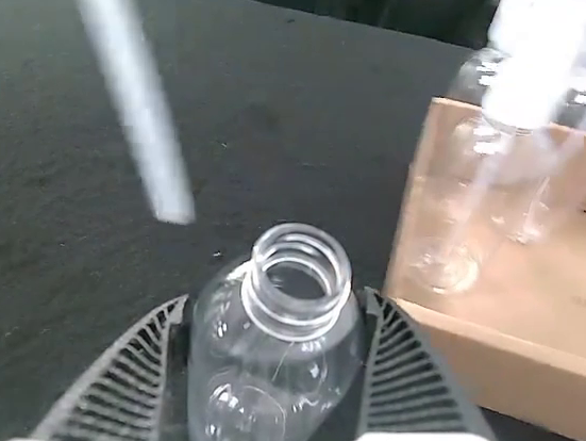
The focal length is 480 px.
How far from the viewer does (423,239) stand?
267mm

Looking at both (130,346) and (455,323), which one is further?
(455,323)

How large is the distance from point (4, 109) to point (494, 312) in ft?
1.044

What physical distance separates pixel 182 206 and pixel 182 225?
13 mm

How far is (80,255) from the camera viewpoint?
0.815 ft

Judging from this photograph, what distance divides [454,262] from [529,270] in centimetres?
4.0

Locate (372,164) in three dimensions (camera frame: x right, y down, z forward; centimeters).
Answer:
(4.8, -3.4, 29.6)

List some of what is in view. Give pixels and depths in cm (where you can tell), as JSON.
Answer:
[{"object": "tube", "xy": [136, 100], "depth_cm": 32.3}, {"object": "bottle", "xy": [278, 365]}]

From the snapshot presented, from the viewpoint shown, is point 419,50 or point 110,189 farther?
point 419,50

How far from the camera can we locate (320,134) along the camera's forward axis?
1.018 feet

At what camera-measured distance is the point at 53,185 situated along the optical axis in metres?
0.274

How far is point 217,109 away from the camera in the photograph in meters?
0.321

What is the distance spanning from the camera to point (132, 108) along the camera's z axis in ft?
1.043

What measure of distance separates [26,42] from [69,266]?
8.31 inches

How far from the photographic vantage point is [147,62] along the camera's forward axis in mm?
349

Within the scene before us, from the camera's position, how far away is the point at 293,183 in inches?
11.17

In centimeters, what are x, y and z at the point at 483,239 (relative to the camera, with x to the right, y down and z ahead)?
(10.4, 1.0, 27.1)
